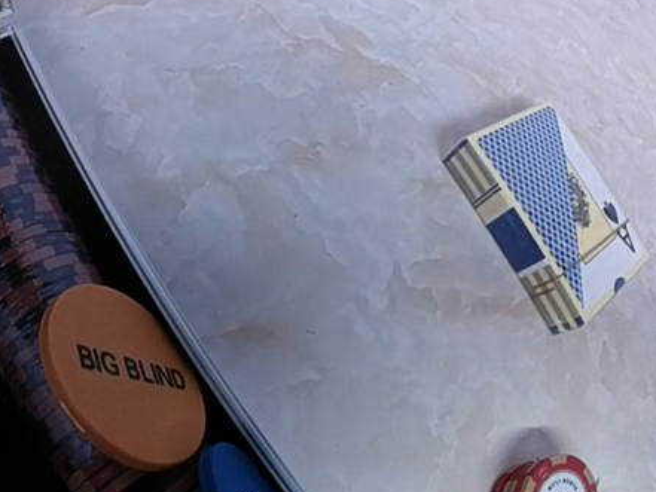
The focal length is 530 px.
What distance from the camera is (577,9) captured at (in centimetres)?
31.3

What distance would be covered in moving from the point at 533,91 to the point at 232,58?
0.517 ft

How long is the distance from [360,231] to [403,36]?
111 mm

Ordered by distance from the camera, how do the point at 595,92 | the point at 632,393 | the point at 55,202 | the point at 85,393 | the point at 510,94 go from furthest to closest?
the point at 595,92 > the point at 510,94 > the point at 632,393 > the point at 55,202 > the point at 85,393

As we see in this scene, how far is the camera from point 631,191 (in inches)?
10.25

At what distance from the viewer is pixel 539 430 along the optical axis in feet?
0.629

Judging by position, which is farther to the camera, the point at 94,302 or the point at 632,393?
the point at 632,393

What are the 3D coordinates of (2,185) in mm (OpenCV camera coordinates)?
(-88, -18, 123)

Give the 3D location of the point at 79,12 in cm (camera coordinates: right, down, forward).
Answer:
(-10.8, -10.4, 19.8)

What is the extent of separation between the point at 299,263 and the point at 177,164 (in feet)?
0.190

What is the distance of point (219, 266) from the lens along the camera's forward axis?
17.8cm

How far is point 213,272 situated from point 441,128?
121mm

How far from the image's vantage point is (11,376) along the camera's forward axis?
0.365ft

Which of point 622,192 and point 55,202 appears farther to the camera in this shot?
point 622,192

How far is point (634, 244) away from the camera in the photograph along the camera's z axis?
21.6 centimetres

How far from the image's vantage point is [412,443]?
0.575 feet

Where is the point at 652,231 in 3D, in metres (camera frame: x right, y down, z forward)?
(0.180, -0.011, 0.255)

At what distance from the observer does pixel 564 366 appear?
0.206m

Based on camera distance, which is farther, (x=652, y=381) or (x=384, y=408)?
(x=652, y=381)

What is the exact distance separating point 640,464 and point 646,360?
52 millimetres

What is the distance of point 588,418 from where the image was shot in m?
0.201

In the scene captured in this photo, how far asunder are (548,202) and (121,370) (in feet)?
0.574

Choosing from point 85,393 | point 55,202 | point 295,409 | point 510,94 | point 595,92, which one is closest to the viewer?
point 85,393
